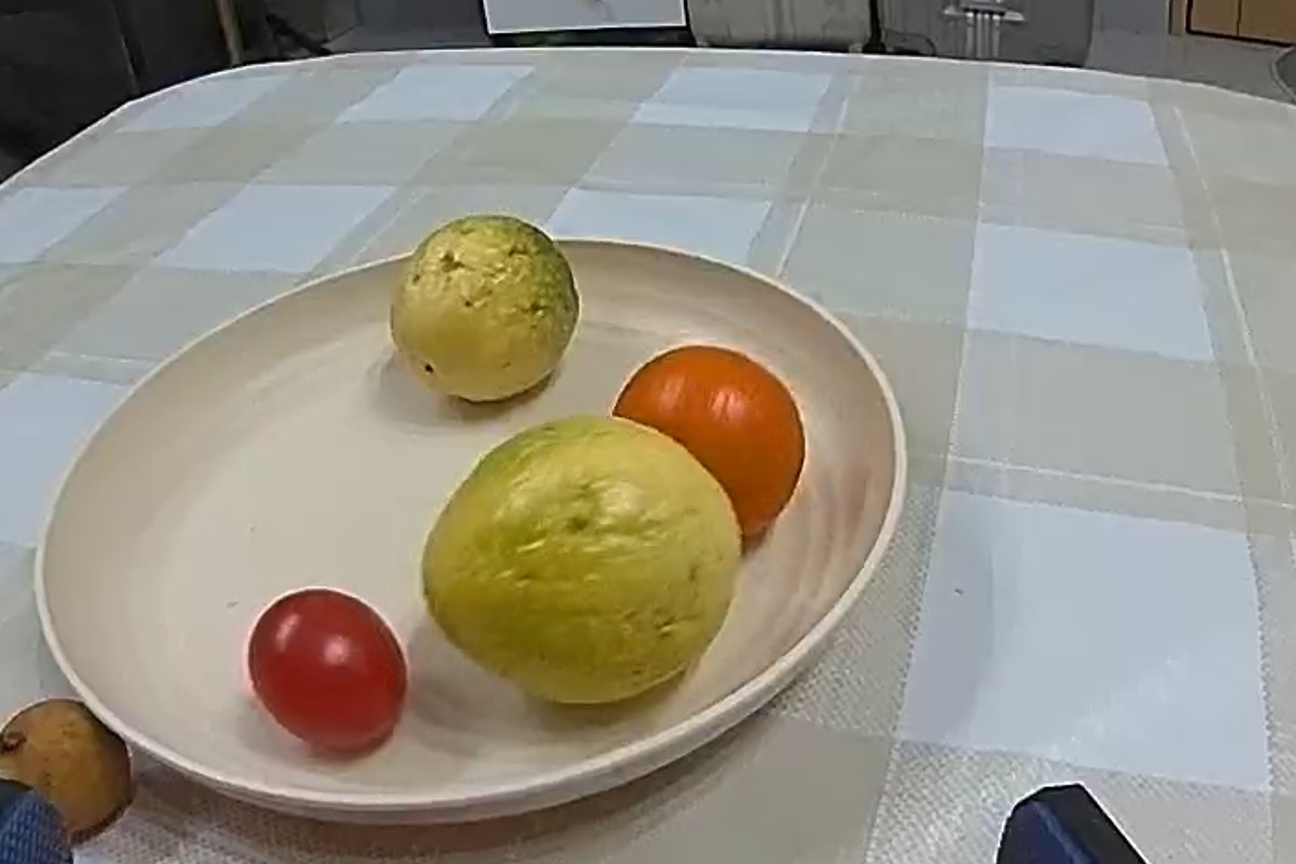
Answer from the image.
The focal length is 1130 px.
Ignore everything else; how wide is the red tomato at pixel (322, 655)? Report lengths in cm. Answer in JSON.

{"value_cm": 3.2}

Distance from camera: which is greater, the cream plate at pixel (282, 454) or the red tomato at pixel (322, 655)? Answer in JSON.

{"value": "cream plate"}

